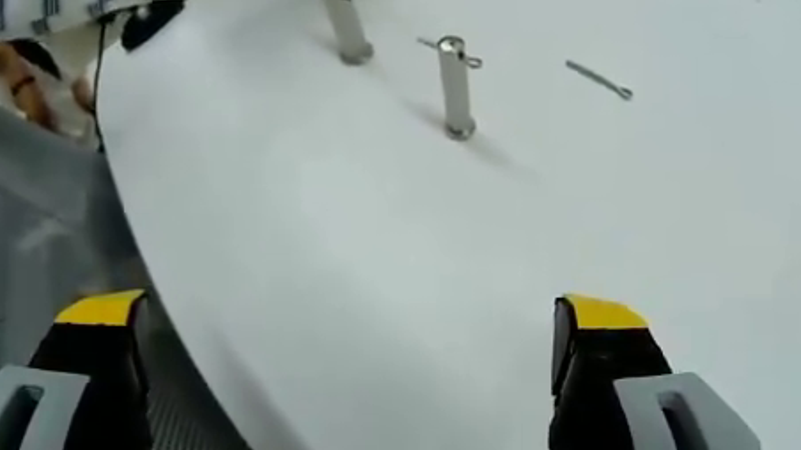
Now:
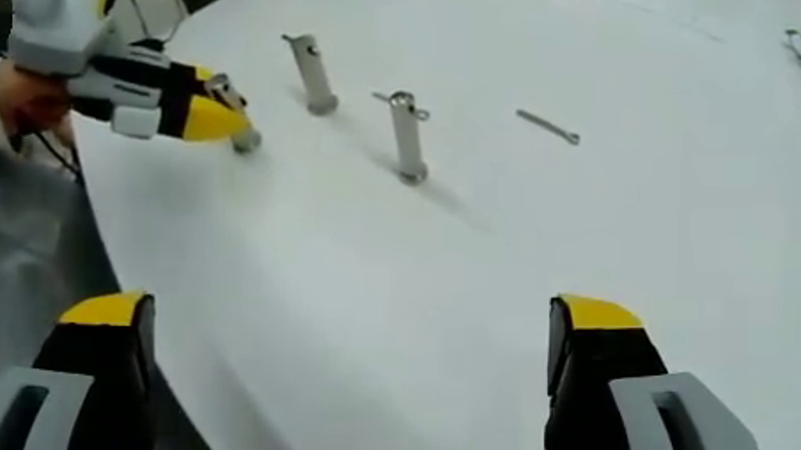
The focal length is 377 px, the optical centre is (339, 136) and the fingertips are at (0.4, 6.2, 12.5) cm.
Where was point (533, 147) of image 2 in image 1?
[583, 101]
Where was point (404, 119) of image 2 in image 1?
[453, 67]
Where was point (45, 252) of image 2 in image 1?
[73, 220]
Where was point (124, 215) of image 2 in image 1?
[148, 181]
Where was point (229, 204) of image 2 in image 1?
[258, 160]
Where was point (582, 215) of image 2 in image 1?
[636, 179]
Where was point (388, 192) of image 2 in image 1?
[431, 147]
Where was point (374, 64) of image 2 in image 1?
[409, 11]
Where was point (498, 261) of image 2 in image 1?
[551, 228]
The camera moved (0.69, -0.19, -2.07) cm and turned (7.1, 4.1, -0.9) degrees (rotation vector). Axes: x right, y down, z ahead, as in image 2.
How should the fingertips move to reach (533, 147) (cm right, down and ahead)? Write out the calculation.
Same point in image 1: (583, 101)
Lens distortion: too large to triangulate
Depth ≈ 23.2 cm
Right of the camera ≈ 13.1 cm
Down from the camera ≈ 0.8 cm
From the fingertips = (right, down, depth) − fingertips = (13.1, 0.8, 23.2) − (0.4, 6.2, 12.5) = (12.7, -5.4, 10.7) cm
Between the fingers? no
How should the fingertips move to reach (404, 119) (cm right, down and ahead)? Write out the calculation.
Same point in image 1: (453, 67)
Lens distortion: too large to triangulate
Depth ≈ 20.3 cm
Right of the camera = (x − centre x) × depth / focal length = (404 − 339) × 20.3 / 377 = 3.5 cm
Down from the camera = (y − centre y) × depth / focal length = (119 − 136) × 20.3 / 377 = -0.9 cm
From the fingertips = (right, down, depth) − fingertips = (3.5, -0.9, 20.3) − (0.4, 6.2, 12.5) = (3.1, -7.1, 7.8) cm
Between the fingers? no
